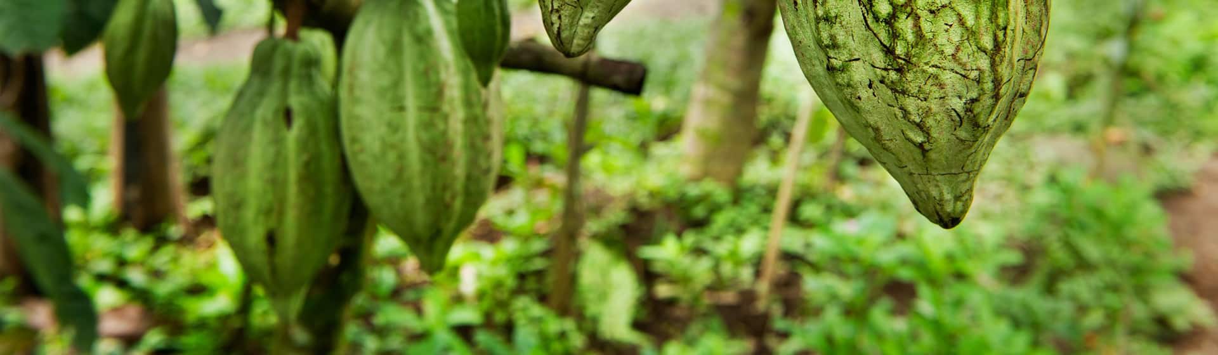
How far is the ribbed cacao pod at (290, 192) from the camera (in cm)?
54.6
